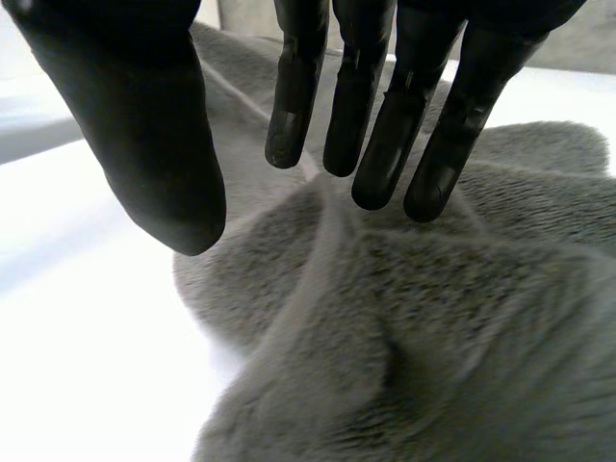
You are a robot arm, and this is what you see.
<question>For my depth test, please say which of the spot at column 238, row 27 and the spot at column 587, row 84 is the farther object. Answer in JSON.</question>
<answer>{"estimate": "spot at column 238, row 27"}</answer>
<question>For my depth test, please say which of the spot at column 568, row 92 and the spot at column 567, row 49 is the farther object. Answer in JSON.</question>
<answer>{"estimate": "spot at column 567, row 49"}</answer>
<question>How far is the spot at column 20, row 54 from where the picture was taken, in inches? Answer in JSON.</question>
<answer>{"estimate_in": 19.7}</answer>
